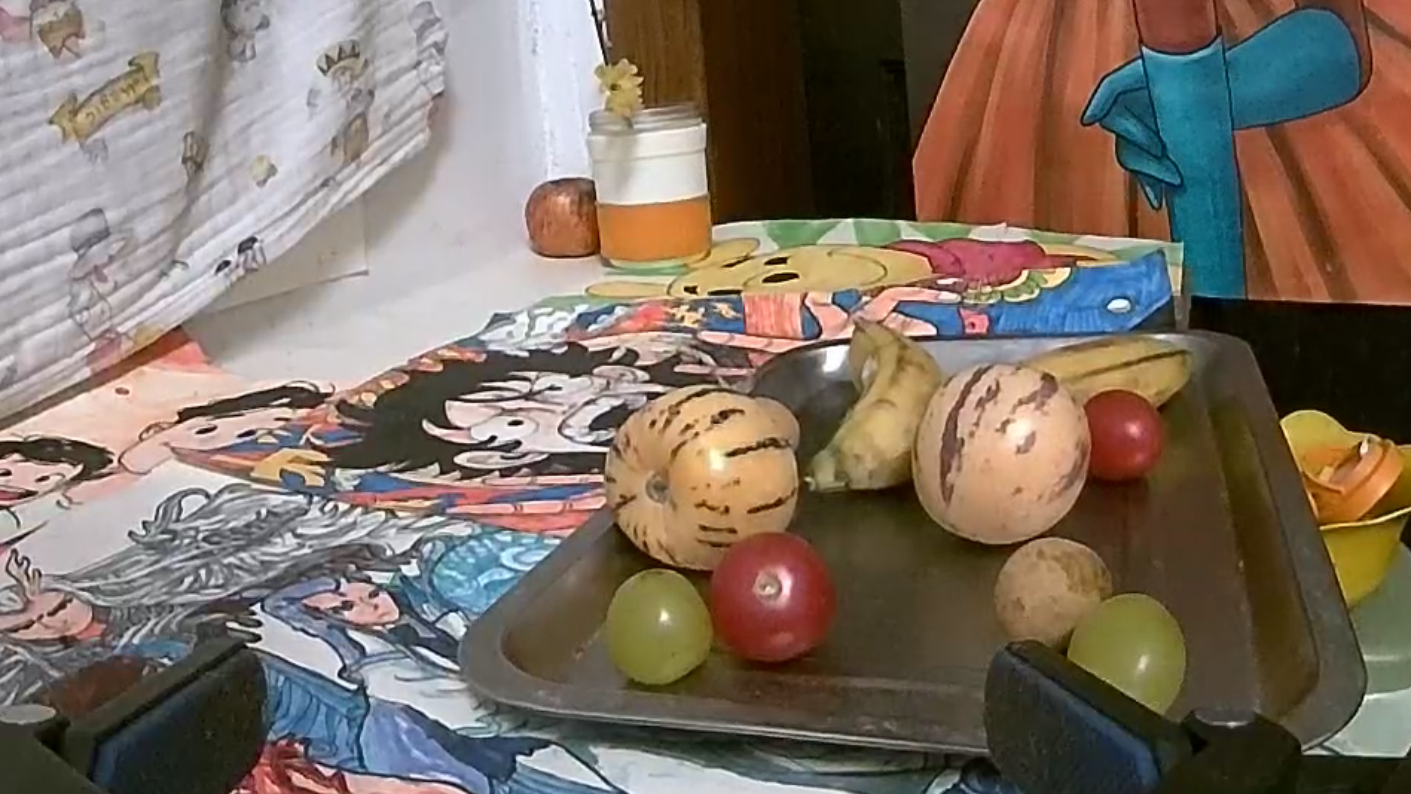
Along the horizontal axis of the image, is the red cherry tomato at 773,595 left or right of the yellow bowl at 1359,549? left
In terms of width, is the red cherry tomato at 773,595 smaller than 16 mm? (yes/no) no
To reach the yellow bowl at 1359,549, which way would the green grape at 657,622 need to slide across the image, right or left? right
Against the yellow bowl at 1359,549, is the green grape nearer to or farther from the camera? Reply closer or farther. closer
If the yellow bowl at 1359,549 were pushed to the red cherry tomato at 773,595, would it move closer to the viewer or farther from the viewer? closer
